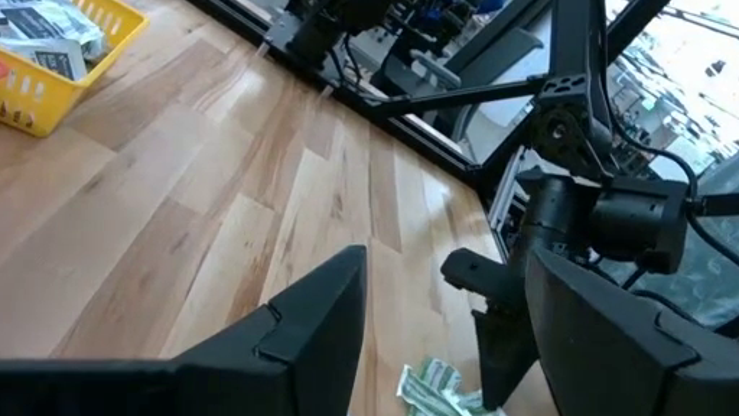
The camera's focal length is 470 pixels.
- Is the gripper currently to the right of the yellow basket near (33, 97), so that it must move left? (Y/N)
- Y.
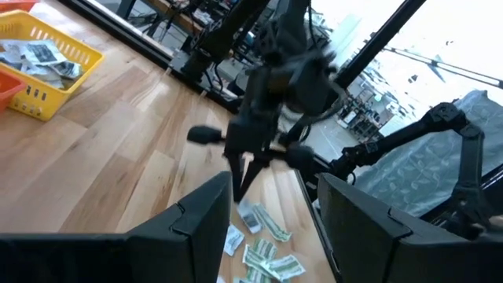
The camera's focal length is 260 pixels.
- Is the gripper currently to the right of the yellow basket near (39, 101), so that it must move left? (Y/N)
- Y.
